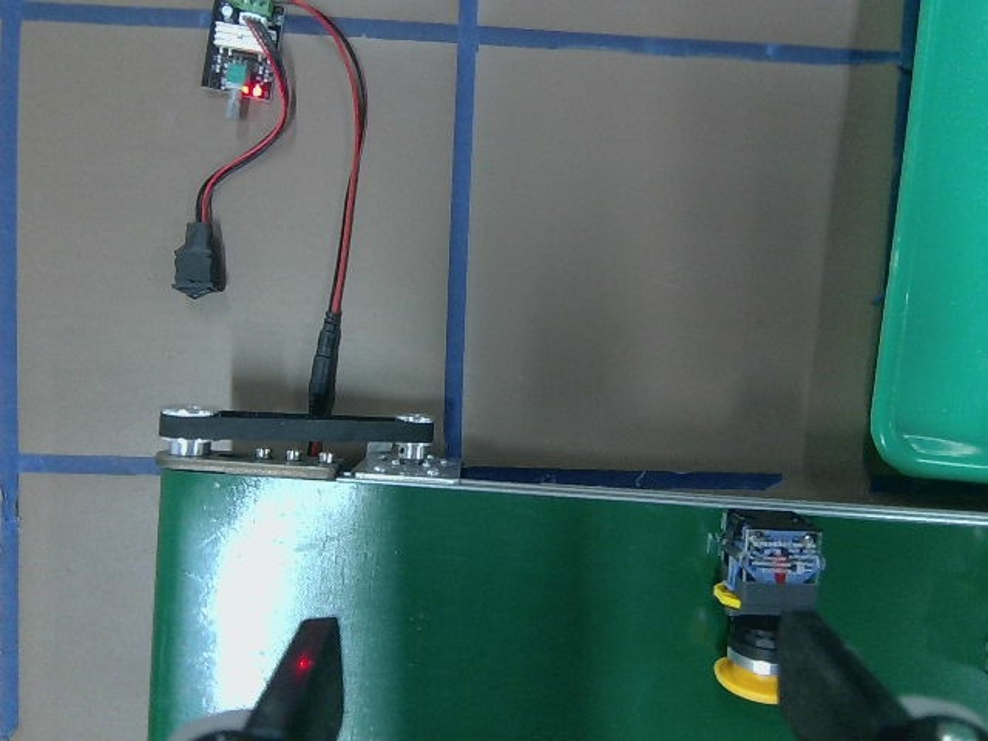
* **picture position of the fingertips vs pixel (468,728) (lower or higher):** higher
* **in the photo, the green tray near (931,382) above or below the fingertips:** above
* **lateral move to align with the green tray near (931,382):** right 229 mm
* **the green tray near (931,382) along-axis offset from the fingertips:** 247 mm
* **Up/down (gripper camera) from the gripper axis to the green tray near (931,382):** up
